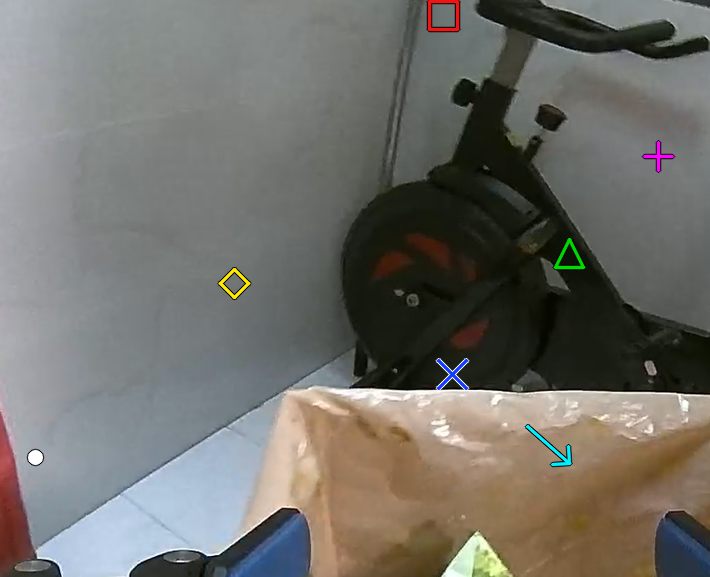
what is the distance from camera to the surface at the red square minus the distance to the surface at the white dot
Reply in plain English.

In this image, the surface at the red square is behind the surface at the white dot by roughly 1.5 feet.

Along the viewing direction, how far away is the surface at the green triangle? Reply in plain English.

Along the camera's viewing axis, the surface at the green triangle is 3.9 feet out.

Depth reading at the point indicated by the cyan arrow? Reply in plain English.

The distance from the camera to the point indicated by the cyan arrow is 0.9 feet.

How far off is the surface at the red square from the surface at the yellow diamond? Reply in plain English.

As the crow flies, the surface at the yellow diamond to the surface at the red square is 2.5 feet.

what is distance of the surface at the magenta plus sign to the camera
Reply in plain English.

Along the camera's viewing axis, the surface at the magenta plus sign is 4.2 feet out.

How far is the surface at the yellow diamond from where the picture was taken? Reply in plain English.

From the lens, the surface at the yellow diamond is about 4.4 feet away.

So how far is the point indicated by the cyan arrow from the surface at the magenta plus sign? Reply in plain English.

A string stretched from the point indicated by the cyan arrow to the surface at the magenta plus sign would measure 3.8 feet.

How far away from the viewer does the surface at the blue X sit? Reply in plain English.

The camera's distance to the surface at the blue X comes out to 4.6 feet.

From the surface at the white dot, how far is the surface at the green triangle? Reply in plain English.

From the surface at the white dot to the surface at the green triangle it is 3.3 feet.

